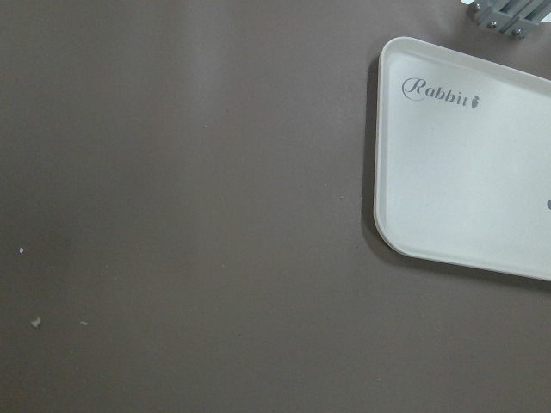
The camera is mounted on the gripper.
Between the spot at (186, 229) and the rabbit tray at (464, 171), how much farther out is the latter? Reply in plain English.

In this image, the rabbit tray at (464, 171) is behind the spot at (186, 229) by roughly 3 in.

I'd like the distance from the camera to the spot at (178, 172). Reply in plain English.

Looking through the camera, the spot at (178, 172) is about 12 in away.

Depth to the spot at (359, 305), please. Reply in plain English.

The distance from the camera to the spot at (359, 305) is 12 in.

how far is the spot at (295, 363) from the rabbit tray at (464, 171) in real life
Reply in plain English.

A straight line from the rabbit tray at (464, 171) to the spot at (295, 363) would be 9 in long.

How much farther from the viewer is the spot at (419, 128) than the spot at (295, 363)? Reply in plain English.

How much farther the spot at (419, 128) is than the spot at (295, 363) from the camera: 3 in.

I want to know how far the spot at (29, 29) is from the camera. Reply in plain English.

In camera coordinates, the spot at (29, 29) has a depth of 12 in.

